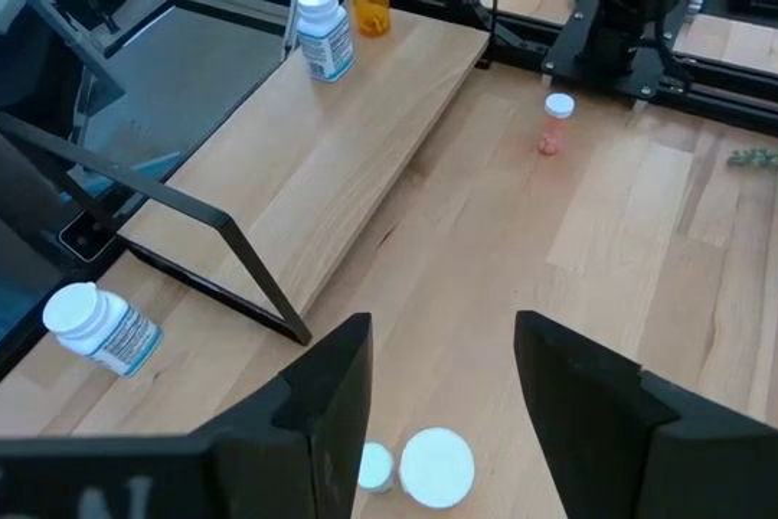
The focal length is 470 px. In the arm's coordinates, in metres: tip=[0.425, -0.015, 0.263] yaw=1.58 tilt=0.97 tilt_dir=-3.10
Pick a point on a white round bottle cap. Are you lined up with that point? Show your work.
White round bottle cap: pixel (437, 460)
Where the gripper would land if lowered straight down: (440, 483)
Error right in the picture ~ -0.002 m
Error up in the picture ~ 0.012 m
Picture right, in the arm's axes = (cos(yaw), sin(yaw)) = (cos(1.58), sin(1.58)) = (-0.009, 1.000)
Picture up, in the arm's axes = (-sin(yaw), cos(yaw)) = (-1.000, -0.009)
Move = error right * picture right + error up * picture up = -0.002 * (-0.009, 1.000) + 0.012 * (-1.000, -0.009) = (-0.012, -0.002) m
New position = tip + move = (0.425, -0.015) + (-0.012, -0.002) = (0.413, -0.017) m
Length of the move = sqrt((-0.012)**2 + (-0.002)**2) = 0.012 m
Lined up (within 0.02 m)? 0.012 < 0.02, so yes
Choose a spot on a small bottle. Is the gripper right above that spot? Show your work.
Small bottle: pixel (104, 330)
Where the gripper would land if lowered straight down: (440, 483)
Error right in the picture ~ -0.249 m
Error up in the picture ~ 0.106 m
Picture right, in the arm's axes = (cos(yaw), sin(yaw)) = (cos(1.58), sin(1.58)) = (-0.009, 1.000)
Picture up, in the arm's axes = (-sin(yaw), cos(yaw)) = (-1.000, -0.009)
Move = error right * picture right + error up * picture up = -0.249 * (-0.009, 1.000) + 0.106 * (-1.000, -0.009) = (-0.104, -0.250) m
New position = tip + move = (0.425, -0.015) + (-0.104, -0.250) = (0.321, -0.265) m
Length of the move = sqrt((-0.104)**2 + (-0.250)**2) = 0.271 m
Lined up (within 0.02 m)? 0.271 >= 0.02, so no
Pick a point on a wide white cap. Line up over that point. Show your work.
Wide white cap: pixel (68, 310)
Where the gripper would land if lowered straight down: (440, 483)
Error right in the picture ~ -0.266 m
Error up in the picture ~ 0.112 m
Picture right, in the arm's axes = (cos(yaw), sin(yaw)) = (cos(1.58), sin(1.58)) = (-0.009, 1.000)
Picture up, in the arm's axes = (-sin(yaw), cos(yaw)) = (-1.000, -0.009)
Move = error right * picture right + error up * picture up = -0.266 * (-0.009, 1.000) + 0.112 * (-1.000, -0.009) = (-0.110, -0.267) m
New position = tip + move = (0.425, -0.015) + (-0.110, -0.267) = (0.315, -0.282) m
Length of the move = sqrt((-0.110)**2 + (-0.267)**2) = 0.289 m
Lined up to begin with (within 0.02 m)? 0.289 >= 0.02, so no
